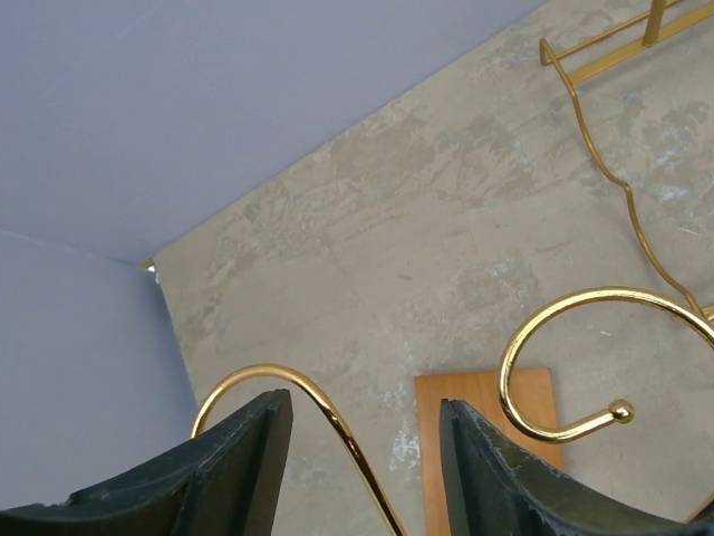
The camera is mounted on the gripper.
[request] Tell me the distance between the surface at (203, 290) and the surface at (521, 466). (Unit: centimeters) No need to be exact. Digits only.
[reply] 54
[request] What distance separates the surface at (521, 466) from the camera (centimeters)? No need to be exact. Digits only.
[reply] 7
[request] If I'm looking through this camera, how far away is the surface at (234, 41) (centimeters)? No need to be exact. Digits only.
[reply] 39
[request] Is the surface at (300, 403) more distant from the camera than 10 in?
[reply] yes
